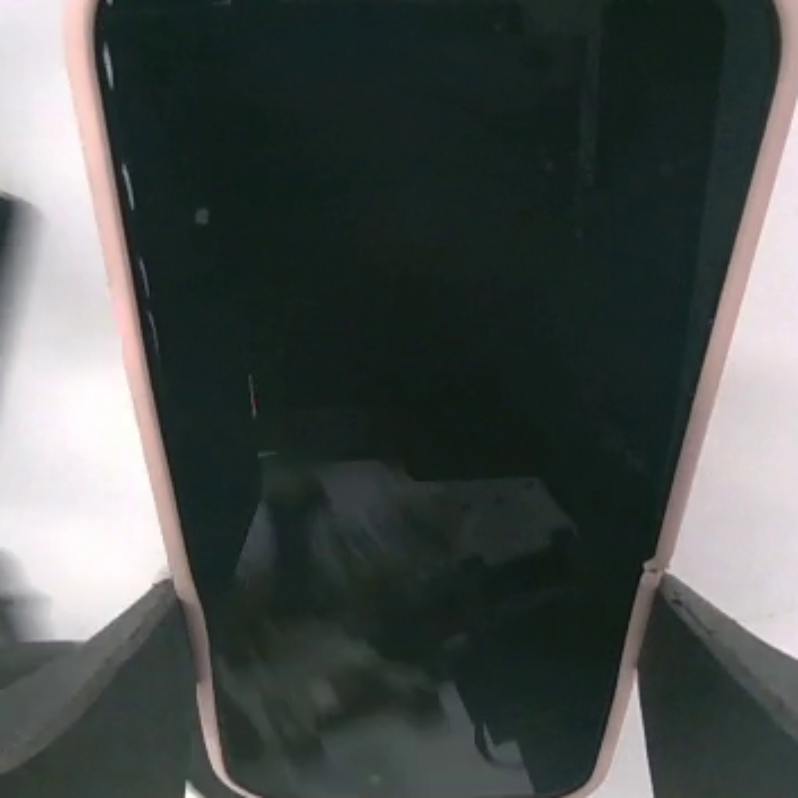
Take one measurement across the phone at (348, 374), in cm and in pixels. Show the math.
Physical size: about 7.2 cm
Edge pixels: (132, 374), (715, 374)
Apparent size = 715 - 132 = 583 px
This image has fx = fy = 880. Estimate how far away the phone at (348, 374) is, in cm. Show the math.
Depth = focal length * physical size / apparent size = 880 * 7.2 / 583 = 10.9 cm
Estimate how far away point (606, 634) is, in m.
0.135
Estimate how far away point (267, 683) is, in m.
0.138
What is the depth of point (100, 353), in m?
0.376
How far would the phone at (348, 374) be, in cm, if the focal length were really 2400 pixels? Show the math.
Depth = focal length * physical size / apparent size = 2400 * 7.2 / 583 = 29.6 cm
